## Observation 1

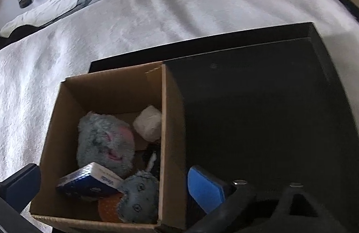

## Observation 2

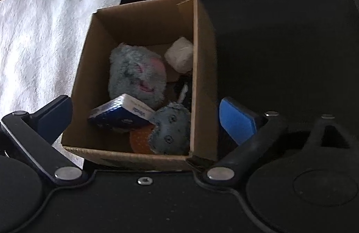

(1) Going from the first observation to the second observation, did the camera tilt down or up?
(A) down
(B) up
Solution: A
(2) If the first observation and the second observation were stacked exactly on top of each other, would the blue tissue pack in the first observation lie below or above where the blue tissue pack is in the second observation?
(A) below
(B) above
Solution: A
